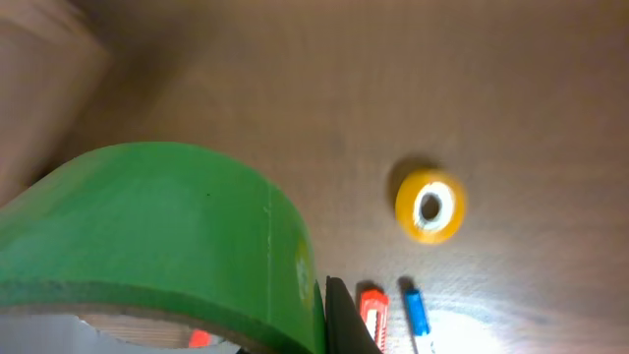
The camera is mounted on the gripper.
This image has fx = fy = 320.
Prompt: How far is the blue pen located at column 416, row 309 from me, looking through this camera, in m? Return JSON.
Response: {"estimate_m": 0.27}

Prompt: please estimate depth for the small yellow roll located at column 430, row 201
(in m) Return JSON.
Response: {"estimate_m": 0.27}

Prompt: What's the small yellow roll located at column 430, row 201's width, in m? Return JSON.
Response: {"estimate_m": 0.06}

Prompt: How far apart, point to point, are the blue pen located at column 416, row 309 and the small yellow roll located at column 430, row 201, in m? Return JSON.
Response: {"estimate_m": 0.09}

